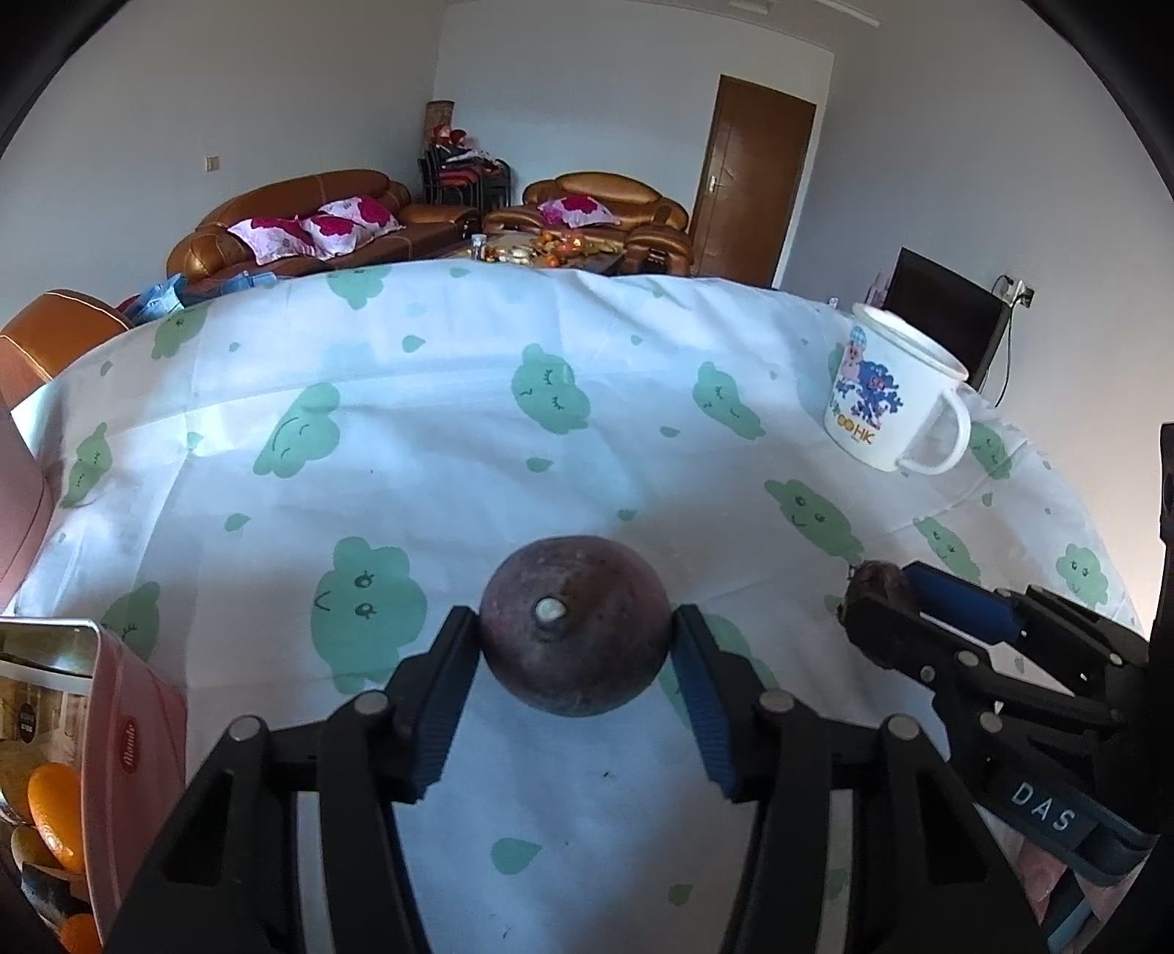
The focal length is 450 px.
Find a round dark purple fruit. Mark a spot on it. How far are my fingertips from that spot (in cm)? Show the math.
Where the fingertips would meet: pixel (573, 619), depth ≈ 13.1 cm
Round dark purple fruit: pixel (576, 624), depth ≈ 9.7 cm
Ahead = object depth - fingertip depth = 9.7 - 13.1 = -3.4 cm
Right of the fingertips ≈ 0.1 cm
Down from the fingertips ≈ -0.8 cm
Straight-line distance = √(ahead² + right² + down²) = √((-3.4)² + 0.1² + (-0.8)²) = 3.5 cm
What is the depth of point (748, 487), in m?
0.23
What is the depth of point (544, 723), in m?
0.13
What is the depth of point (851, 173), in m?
2.13
